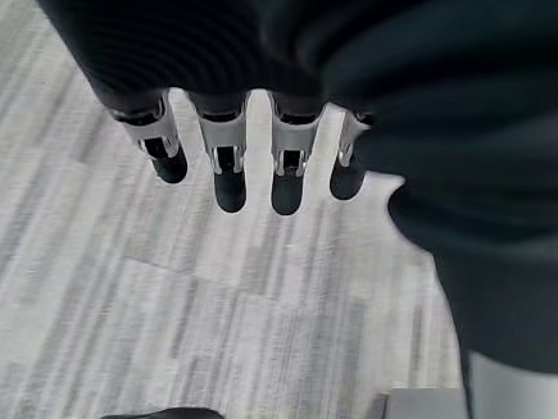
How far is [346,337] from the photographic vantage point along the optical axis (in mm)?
619

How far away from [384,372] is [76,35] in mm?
651

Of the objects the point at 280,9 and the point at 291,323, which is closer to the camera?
the point at 280,9

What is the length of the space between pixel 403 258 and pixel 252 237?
268 millimetres

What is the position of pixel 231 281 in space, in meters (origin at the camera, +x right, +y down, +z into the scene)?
(-0.073, 0.109, 0.597)

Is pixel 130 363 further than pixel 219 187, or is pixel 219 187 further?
pixel 130 363

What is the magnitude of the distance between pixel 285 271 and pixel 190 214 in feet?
0.562

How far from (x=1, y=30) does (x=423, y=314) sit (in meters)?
0.799

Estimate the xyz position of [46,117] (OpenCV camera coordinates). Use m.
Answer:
(-0.344, -0.134, 0.607)

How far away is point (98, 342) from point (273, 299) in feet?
0.838

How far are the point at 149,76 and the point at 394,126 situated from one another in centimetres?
4.7

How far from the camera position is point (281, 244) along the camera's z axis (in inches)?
25.23

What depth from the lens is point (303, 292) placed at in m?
0.623

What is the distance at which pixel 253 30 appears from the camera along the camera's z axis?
0.063 m

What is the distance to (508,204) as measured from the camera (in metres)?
0.058

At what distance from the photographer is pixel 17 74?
0.616m

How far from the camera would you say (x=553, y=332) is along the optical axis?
0.062 metres

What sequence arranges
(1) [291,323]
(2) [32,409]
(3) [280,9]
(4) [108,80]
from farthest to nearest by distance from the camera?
(1) [291,323] → (2) [32,409] → (4) [108,80] → (3) [280,9]

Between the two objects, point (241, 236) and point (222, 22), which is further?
point (241, 236)

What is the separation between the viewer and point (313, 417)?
0.565 meters

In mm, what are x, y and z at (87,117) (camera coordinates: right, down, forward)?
(-291, -138, 624)

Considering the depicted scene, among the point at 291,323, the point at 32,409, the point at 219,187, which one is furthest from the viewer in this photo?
the point at 291,323

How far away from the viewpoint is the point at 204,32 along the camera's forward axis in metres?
0.066
